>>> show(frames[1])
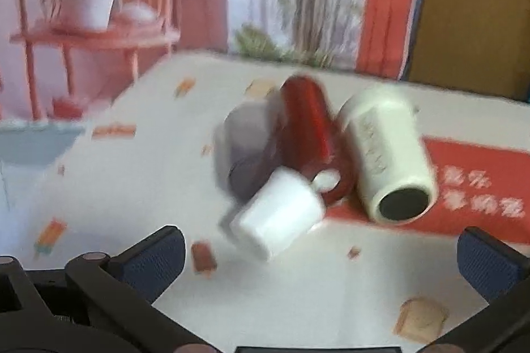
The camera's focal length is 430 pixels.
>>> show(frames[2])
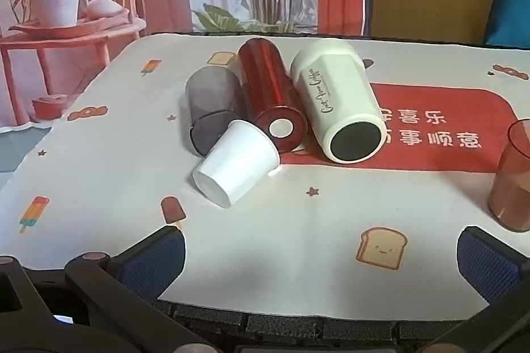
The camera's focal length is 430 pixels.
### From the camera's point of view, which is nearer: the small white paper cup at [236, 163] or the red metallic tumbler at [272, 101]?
the small white paper cup

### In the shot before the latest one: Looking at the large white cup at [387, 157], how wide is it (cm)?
7.4 centimeters

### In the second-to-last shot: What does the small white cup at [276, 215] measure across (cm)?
5.5 centimeters

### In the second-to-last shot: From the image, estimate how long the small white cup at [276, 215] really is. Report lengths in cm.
8.7 centimeters

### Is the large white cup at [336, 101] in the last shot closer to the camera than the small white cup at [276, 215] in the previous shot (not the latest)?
no

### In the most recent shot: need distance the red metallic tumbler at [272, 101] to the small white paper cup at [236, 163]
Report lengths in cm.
9.6 centimeters

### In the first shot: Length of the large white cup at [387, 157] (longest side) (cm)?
15.3 centimeters

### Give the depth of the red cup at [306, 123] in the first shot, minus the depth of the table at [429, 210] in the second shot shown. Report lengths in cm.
6.8 centimeters

